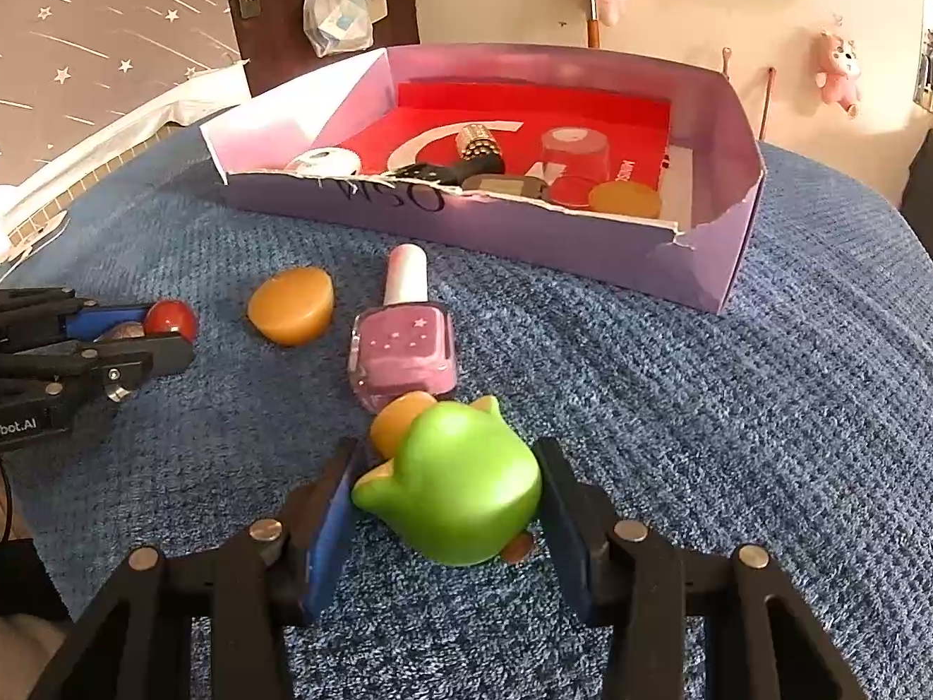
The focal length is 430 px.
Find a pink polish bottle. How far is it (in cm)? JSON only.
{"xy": [403, 350], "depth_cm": 13.9}
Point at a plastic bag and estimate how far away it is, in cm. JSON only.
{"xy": [336, 18], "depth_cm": 84.7}
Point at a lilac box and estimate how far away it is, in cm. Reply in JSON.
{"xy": [682, 258], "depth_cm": 14.6}
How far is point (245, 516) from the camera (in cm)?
12.0
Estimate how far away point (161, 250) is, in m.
0.256
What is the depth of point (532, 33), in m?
1.144
